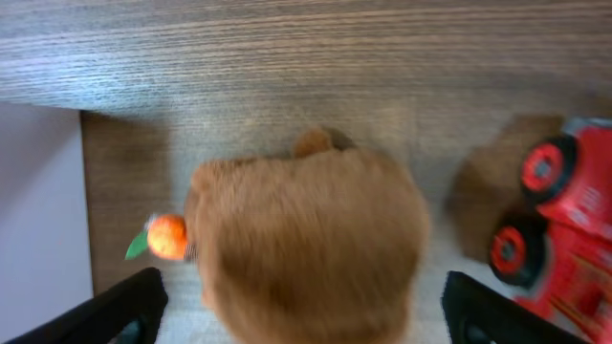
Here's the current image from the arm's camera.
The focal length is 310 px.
Which has fewer pixel columns between it and the image's left edge: the brown plush at column 273, row 230 or the red toy fire truck at column 551, row 244?
a) the brown plush b) the red toy fire truck
a

Horizontally in the camera view, the space between the red toy fire truck at column 551, row 244 and the brown plush at column 273, row 230 lies on which side of the red toy fire truck at column 551, row 244, right or left?
a) left b) right
a

